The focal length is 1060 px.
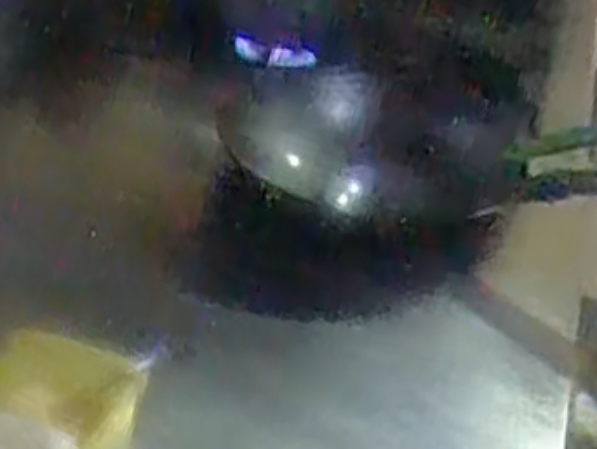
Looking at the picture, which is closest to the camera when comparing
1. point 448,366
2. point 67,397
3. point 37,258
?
point 67,397

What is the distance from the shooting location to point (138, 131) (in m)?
1.06

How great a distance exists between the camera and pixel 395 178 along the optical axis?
1.15m

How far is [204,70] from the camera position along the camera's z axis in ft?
3.37

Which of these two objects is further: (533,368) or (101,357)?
(533,368)

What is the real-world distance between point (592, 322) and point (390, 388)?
239 mm

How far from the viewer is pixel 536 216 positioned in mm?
1170

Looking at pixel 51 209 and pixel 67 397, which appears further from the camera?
pixel 51 209

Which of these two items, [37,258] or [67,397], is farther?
[37,258]

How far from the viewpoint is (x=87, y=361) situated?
0.87 metres

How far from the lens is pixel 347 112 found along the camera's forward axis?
42.99 inches

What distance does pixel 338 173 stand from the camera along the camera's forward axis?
117.3cm

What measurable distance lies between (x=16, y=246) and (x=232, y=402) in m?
0.37

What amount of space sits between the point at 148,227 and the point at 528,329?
16.52 inches

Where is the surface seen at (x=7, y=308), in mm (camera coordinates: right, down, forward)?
(-239, 68, 854)

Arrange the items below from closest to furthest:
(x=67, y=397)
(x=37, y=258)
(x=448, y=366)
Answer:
1. (x=67, y=397)
2. (x=448, y=366)
3. (x=37, y=258)

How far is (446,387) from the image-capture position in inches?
41.15

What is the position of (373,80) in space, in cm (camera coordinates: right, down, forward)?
(6.7, -13.1, 101.9)

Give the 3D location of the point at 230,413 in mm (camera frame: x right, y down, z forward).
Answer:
(-58, 164, 918)

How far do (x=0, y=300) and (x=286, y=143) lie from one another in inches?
15.94

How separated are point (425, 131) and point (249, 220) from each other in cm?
21.8

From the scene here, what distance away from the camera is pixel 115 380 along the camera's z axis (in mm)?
865

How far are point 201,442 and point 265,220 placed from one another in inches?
13.45
